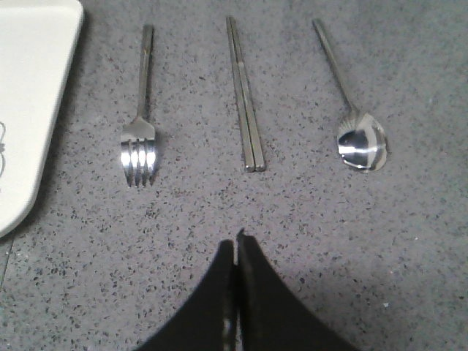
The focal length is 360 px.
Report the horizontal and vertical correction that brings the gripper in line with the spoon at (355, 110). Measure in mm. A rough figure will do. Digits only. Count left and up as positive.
-93, 13

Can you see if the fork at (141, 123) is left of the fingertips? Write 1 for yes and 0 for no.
1

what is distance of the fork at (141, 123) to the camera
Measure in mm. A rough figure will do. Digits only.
262

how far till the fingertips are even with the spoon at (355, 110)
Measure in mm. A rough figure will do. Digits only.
185

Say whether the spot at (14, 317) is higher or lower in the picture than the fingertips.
lower

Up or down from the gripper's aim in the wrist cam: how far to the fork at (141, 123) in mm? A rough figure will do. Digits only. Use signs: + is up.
8

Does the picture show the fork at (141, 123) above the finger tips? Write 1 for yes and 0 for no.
1

